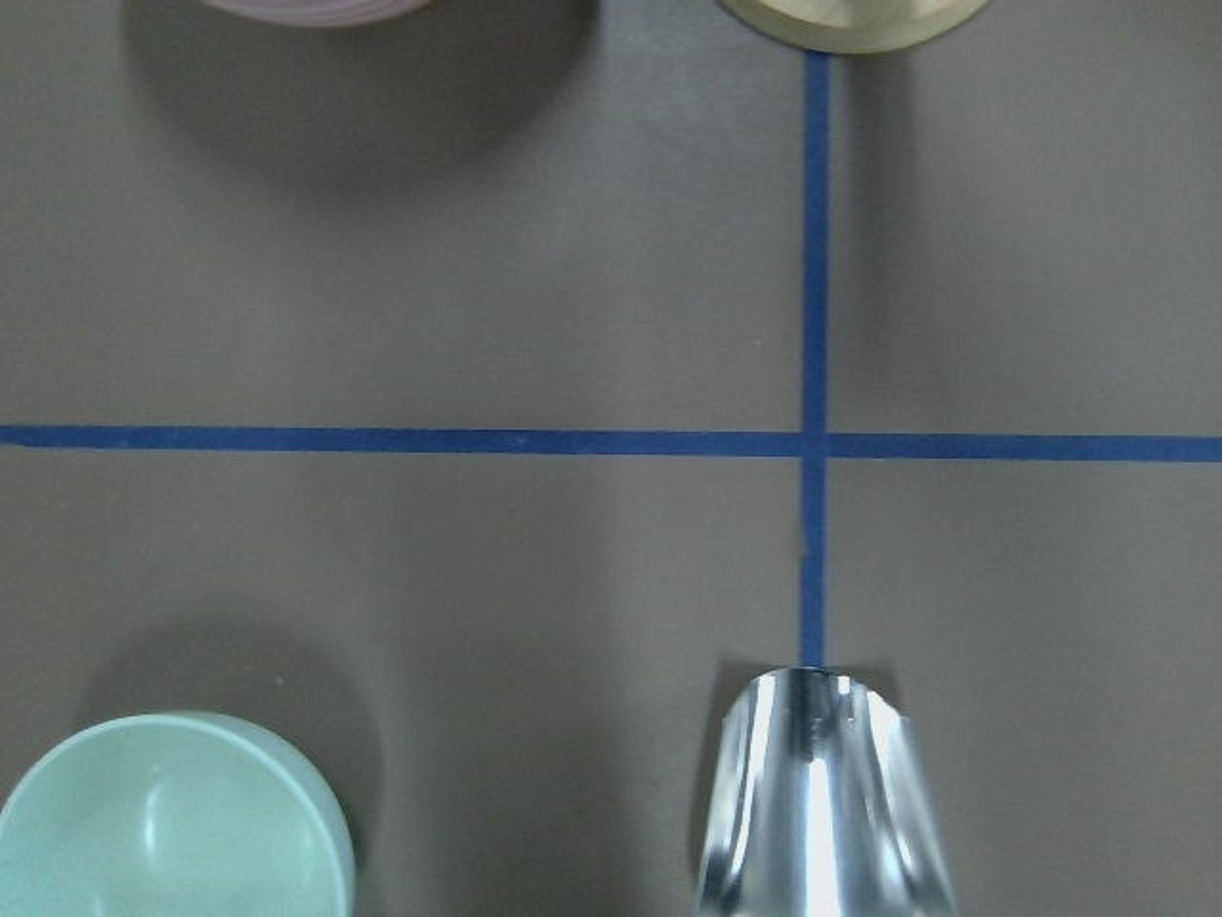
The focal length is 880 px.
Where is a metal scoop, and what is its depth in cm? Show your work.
Location: (821, 816)
Endpoints: (713, 792), (925, 792)
Apparent span = 925 - 713 = 212 px
Real span ≈ 8.2 cm
Distance from the camera = focal length · real span / apparent span = 880 · 8.2 / 212 = 34.0 cm
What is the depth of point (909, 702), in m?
0.355
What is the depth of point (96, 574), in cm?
37.6
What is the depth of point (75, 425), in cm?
37.6
